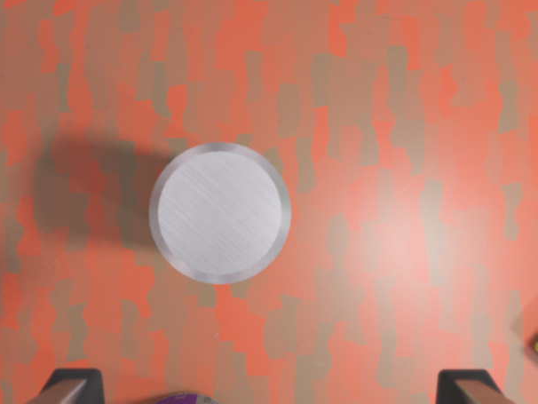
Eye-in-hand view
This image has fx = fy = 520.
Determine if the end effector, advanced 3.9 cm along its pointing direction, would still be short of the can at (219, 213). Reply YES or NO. YES
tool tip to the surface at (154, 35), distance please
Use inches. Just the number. 10.6
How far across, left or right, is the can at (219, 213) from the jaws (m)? 0.017 to the left
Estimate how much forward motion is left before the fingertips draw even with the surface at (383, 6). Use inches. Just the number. 10.4
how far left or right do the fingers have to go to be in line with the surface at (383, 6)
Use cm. 7.4 to the right
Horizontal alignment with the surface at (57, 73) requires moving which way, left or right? left
